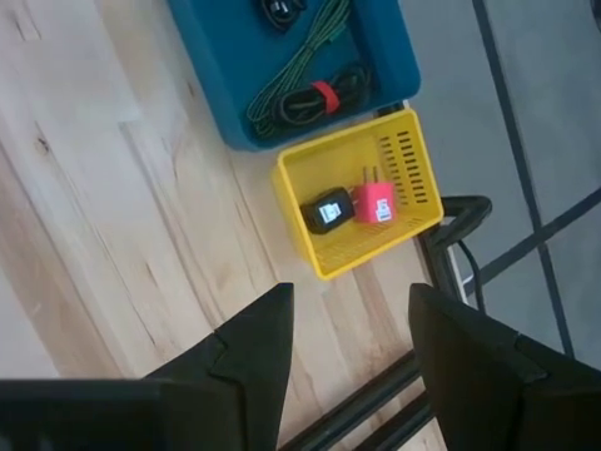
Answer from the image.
The z-distance from the camera to the yellow tray at (302,226) is 332 millimetres.
The camera is separated from point (564,93) by 1931 millimetres.
Measured in 3D, the distance from point (8,328) to point (217,266) is 154 millimetres.
Point (70,241) appears at a camera distance of 308 millimetres.
The camera's distance to point (354,251) comes out to 370 millimetres.
